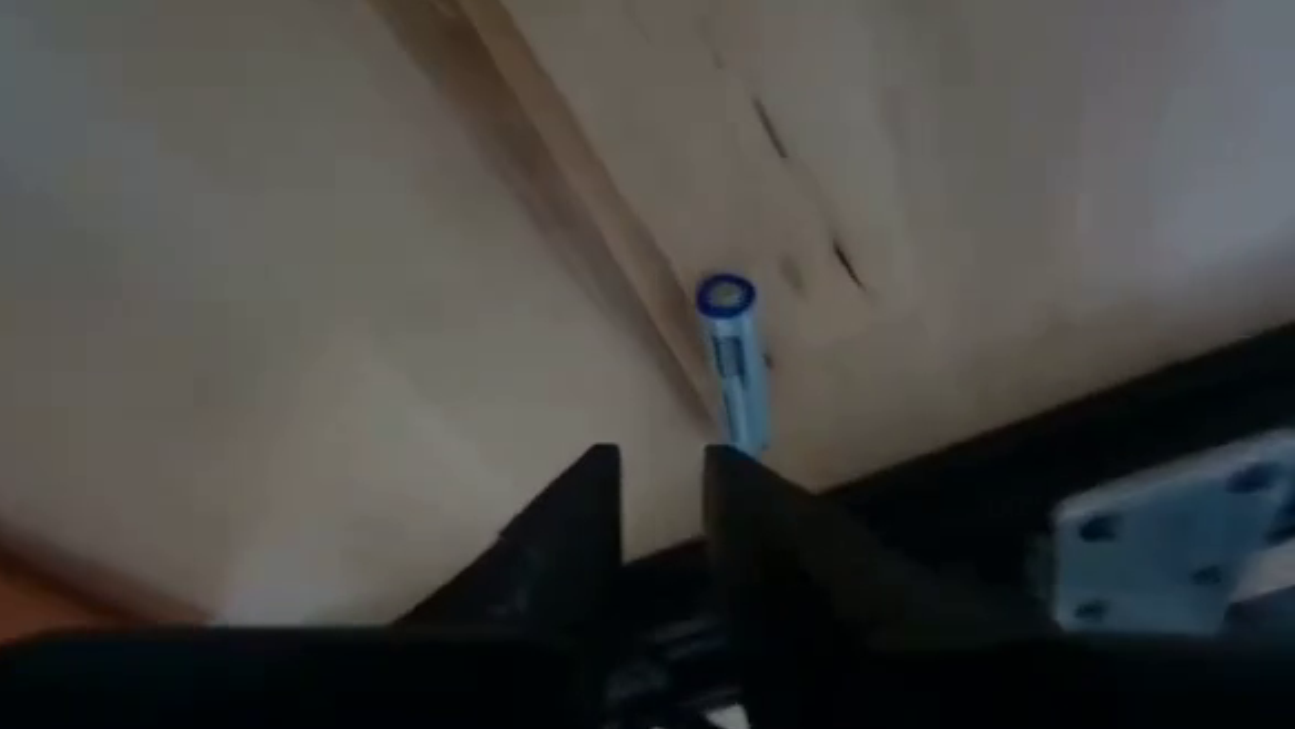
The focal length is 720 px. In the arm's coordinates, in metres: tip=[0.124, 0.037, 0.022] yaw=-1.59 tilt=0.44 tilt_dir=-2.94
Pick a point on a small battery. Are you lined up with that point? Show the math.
Small battery: pixel (725, 290)
Where the gripper would land: (631, 320)
Offset right in the image ~ 0.017 m
Offset up in the image ~ 0.005 m
Image right, in the arm's axes = (cos(yaw), sin(yaw)) = (cos(-1.59), sin(-1.59)) = (-0.019, -1.000)
Image up, in the arm's axes = (-sin(yaw), cos(yaw)) = (1.000, -0.019)
Move = offset right * image right + offset up * image up = 0.017 * (-0.019, -1.000) + 0.005 * (1.000, -0.019) = (0.005, -0.017) m
New position = tip + move = (0.124, 0.037) + (0.005, -0.017) = (0.129, 0.020) m
Length of the move = sqrt(0.005**2 + (-0.017)**2) = 0.018 m
Lined up (within 0.02 m)? 0.018 < 0.02, so yes
